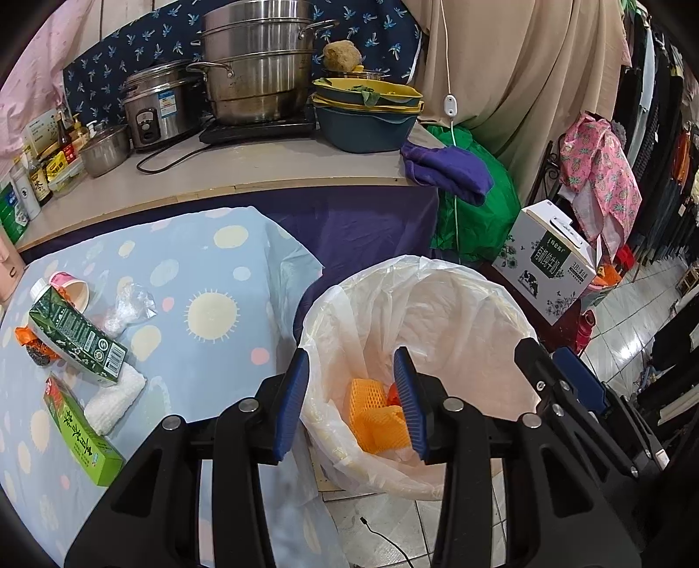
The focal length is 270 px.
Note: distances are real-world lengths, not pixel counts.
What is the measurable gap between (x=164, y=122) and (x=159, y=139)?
0.05 m

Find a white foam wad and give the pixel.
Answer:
(116,400)

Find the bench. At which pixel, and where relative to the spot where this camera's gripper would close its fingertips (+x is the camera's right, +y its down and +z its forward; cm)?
[210, 376], offset (-13.7, 5.6, 9.7)

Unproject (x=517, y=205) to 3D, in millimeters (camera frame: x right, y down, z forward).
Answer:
(514, -240, 685)

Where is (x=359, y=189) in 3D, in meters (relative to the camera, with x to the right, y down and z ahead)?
(0.019, -0.203, 0.557)

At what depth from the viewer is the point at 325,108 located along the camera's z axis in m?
0.44

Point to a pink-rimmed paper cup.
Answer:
(72, 286)

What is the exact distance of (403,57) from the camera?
1.960 ft

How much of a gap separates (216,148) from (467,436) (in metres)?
0.68

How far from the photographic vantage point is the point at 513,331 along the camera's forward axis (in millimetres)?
264

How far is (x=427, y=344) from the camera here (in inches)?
15.36

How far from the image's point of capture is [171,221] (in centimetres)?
37.3

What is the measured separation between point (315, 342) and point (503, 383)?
9.05 inches

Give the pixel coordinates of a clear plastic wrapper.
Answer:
(129, 306)

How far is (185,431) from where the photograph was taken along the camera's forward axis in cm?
6.3

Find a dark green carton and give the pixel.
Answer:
(77,334)

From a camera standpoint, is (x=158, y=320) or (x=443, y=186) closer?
(x=158, y=320)

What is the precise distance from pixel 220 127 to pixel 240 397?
594 millimetres

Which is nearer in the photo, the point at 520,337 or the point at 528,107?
the point at 520,337

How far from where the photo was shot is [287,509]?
161mm

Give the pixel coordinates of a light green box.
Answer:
(83,437)

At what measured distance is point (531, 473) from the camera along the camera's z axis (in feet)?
0.15

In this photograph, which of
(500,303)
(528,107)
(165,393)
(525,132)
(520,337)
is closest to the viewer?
(165,393)
